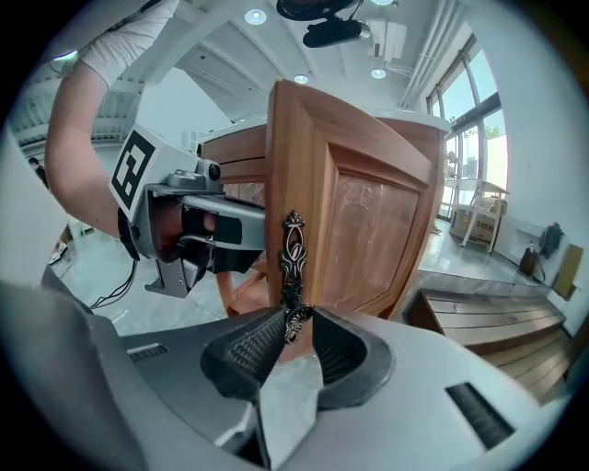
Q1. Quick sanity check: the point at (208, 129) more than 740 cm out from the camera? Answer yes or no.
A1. no

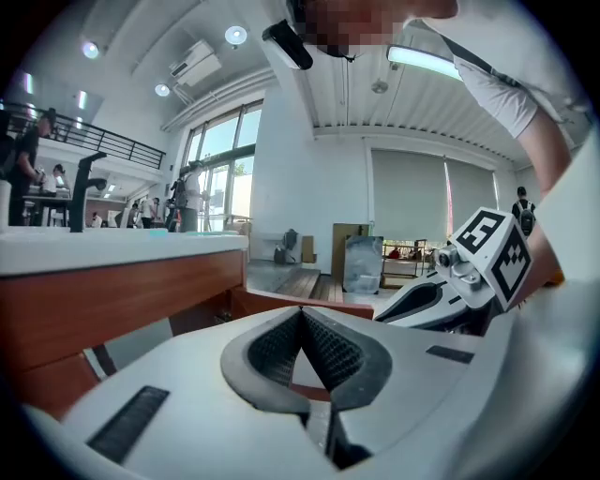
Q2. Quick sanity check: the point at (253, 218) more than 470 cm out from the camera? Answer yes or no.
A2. no

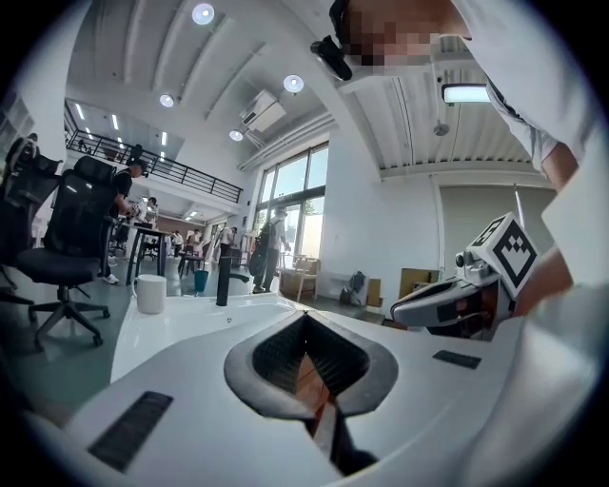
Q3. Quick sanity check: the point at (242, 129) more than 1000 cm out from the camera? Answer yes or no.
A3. no

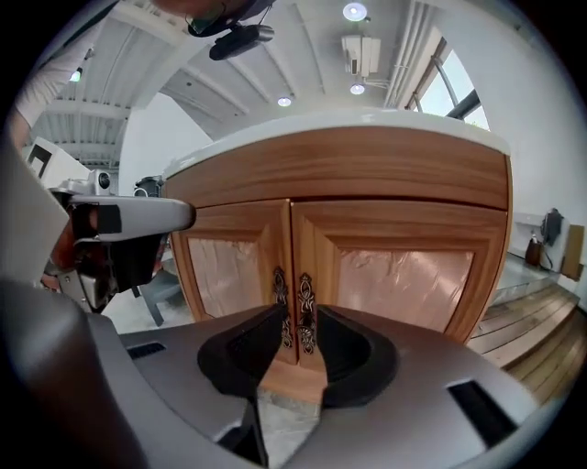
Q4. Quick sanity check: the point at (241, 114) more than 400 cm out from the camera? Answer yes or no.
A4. yes

